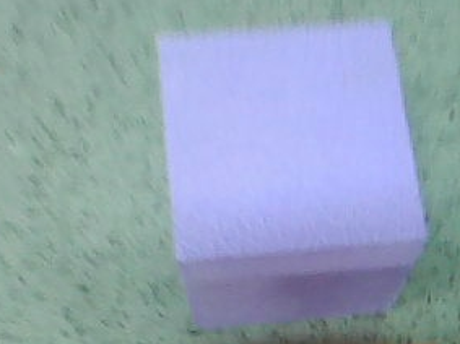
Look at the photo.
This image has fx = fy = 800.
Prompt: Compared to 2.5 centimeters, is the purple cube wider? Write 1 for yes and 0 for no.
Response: 1

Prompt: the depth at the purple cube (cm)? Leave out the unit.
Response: 18.9

